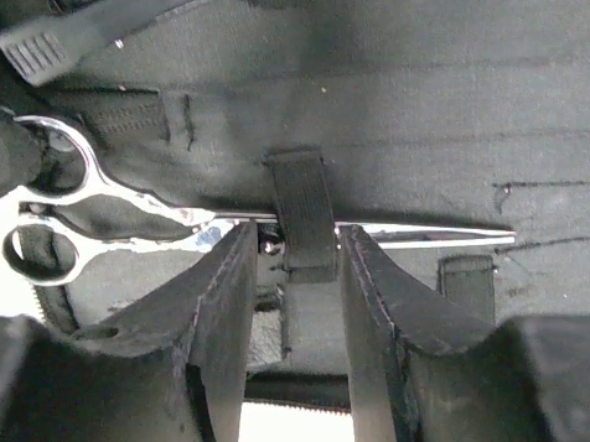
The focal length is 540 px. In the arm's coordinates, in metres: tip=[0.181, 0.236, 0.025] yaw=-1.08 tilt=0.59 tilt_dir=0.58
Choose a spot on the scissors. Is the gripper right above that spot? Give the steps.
Scissors: pixel (205, 224)
Spot straight below the gripper: (296, 224)
Error right in the image: about -0.026 m
Error up in the image: about -0.001 m
Image right, in the arm's axes = (cos(yaw), sin(yaw)) = (cos(-1.08), sin(-1.08)) = (0.471, -0.882)
Image up, in the arm's axes = (-sin(yaw), cos(yaw)) = (0.882, 0.471)
Move = error right * image right + error up * image up = -0.026 * (0.471, -0.882) + (-0.001) * (0.882, 0.471) = (-0.013, 0.022) m
Target = tip + move = (0.181, 0.236) + (-0.013, 0.022) = (0.168, 0.258) m
Length of the move = sqrt((-0.013)^2 + 0.022^2) = 0.026 m
Lined up (within 0.02 m)? 0.026 >= 0.02, so no
